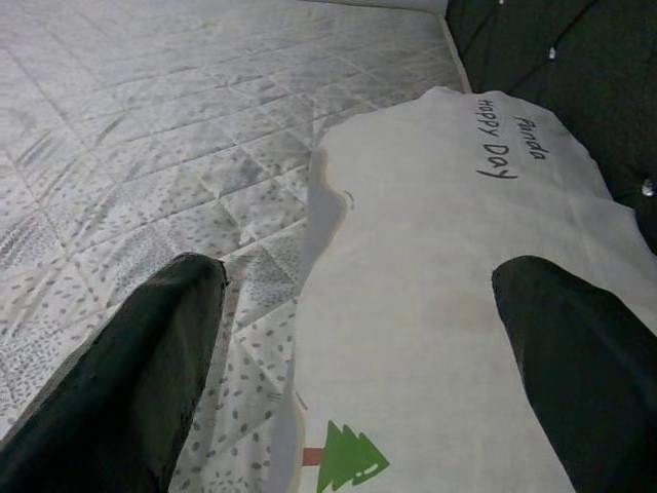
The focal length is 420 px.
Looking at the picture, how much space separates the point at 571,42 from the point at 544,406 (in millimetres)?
583

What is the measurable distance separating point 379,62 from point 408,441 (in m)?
0.869

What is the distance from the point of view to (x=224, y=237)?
549 millimetres

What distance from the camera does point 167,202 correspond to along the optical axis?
1.906 ft

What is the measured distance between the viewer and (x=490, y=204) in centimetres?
33.7

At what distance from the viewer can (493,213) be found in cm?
33.0

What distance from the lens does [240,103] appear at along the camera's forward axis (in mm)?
779

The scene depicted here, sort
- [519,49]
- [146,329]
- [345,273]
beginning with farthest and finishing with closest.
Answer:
[519,49]
[345,273]
[146,329]

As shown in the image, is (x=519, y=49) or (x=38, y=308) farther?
(x=519, y=49)

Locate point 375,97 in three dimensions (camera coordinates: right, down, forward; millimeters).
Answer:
(89, -289, 832)

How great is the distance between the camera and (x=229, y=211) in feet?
1.910

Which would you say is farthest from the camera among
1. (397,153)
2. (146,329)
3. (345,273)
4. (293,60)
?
(293,60)

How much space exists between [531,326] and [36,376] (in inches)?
18.34

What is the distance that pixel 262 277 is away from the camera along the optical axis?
20.27 inches

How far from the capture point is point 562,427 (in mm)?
78

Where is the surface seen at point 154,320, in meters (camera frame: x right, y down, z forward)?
(-0.028, 0.012, 0.067)

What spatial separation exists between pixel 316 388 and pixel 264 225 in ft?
1.003

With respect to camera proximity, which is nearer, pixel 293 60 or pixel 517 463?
pixel 517 463

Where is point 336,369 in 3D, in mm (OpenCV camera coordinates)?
(4, 93, 306)

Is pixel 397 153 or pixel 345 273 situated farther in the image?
pixel 397 153

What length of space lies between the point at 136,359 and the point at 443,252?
280 mm

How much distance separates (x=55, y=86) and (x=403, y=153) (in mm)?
706

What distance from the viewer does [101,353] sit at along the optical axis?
0.060m
